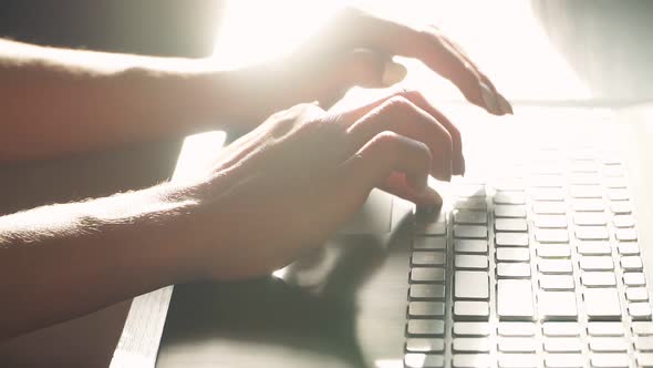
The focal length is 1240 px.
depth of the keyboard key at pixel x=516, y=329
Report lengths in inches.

It's 19.4 in away.

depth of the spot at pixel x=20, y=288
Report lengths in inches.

It's 20.1 in away.

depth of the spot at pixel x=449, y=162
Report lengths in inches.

It's 22.5 in away.

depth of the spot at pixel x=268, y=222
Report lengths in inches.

It's 21.3 in away.

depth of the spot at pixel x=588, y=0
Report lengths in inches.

It's 28.2 in away.

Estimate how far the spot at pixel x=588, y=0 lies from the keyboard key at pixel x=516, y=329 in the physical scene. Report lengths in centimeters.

roughly 28.7 cm

